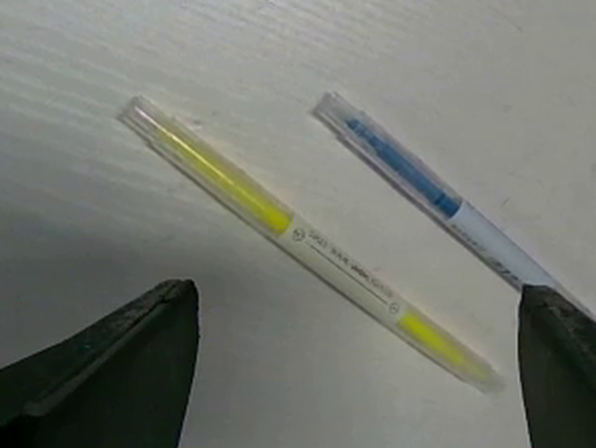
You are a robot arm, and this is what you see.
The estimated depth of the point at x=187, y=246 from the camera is 22.7 cm.
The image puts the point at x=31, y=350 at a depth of 22.2 cm.
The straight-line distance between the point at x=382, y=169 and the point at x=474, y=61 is 4.4 cm.
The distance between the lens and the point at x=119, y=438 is 11.1 cm.
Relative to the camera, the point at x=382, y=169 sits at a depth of 23.5 cm.
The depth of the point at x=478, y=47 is 23.6 cm.
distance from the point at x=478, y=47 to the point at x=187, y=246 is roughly 10.5 cm
